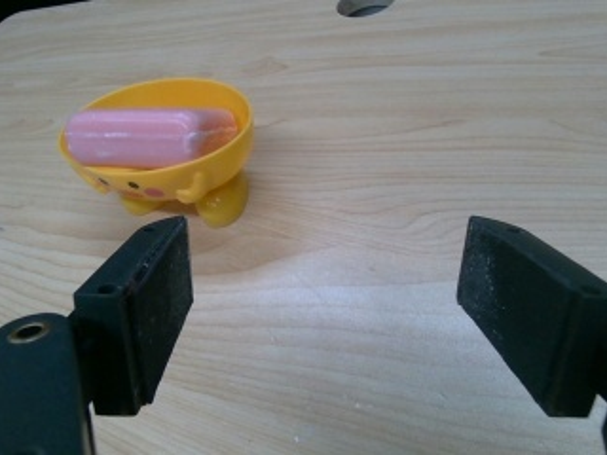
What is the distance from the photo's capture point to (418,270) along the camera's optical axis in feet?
0.63

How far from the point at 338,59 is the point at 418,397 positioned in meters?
0.24

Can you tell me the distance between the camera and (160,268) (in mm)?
83

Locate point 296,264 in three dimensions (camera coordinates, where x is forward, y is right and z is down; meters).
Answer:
(0.211, -0.004, 0.019)

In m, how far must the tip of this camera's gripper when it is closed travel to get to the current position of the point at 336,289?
0.09

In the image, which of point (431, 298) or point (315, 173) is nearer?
point (431, 298)

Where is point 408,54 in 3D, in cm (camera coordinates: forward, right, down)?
(29.2, 7.4, -12.3)

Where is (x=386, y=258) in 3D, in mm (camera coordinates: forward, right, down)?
(201, 40, 15)

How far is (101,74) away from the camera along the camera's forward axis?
39.6 cm

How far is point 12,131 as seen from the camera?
37.4cm

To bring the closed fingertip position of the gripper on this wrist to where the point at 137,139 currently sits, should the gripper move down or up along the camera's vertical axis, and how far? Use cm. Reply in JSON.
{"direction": "up", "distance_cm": 4.9}

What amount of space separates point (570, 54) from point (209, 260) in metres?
0.25

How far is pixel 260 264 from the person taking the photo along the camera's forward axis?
21.7 cm

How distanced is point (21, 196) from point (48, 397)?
32.0 cm

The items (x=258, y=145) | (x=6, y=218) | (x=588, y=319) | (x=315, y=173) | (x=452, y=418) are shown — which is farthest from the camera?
(x=6, y=218)

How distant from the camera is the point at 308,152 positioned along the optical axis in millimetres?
258

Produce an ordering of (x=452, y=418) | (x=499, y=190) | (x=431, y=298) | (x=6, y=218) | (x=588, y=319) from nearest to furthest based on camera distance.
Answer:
(x=588, y=319) < (x=452, y=418) < (x=431, y=298) < (x=499, y=190) < (x=6, y=218)

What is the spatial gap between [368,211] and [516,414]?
11.1cm

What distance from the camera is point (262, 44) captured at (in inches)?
13.77

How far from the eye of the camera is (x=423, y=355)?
0.17m

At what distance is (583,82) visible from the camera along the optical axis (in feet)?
0.78

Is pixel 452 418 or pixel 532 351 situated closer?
pixel 532 351

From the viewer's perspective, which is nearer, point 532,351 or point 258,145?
point 532,351

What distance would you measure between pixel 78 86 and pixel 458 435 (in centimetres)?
42.6

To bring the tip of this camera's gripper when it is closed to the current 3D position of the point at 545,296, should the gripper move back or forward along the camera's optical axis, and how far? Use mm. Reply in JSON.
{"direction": "back", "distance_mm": 37}

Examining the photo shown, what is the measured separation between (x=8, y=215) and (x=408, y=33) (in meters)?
0.33

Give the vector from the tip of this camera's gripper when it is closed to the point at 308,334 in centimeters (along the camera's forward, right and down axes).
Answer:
(7.5, -0.3, 4.2)
